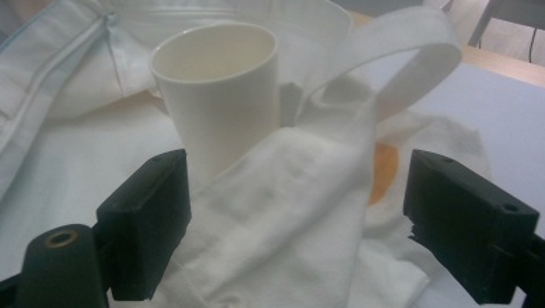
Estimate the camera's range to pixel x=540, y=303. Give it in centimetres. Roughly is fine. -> Approx. 6 cm
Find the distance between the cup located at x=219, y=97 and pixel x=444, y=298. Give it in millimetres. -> Approx. 173 mm
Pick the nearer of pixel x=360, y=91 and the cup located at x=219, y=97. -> The cup located at x=219, y=97
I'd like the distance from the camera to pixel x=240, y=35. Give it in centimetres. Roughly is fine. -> Approx. 19 cm
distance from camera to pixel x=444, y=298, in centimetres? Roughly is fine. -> Approx. 18 cm
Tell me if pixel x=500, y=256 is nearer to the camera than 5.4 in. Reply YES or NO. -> YES
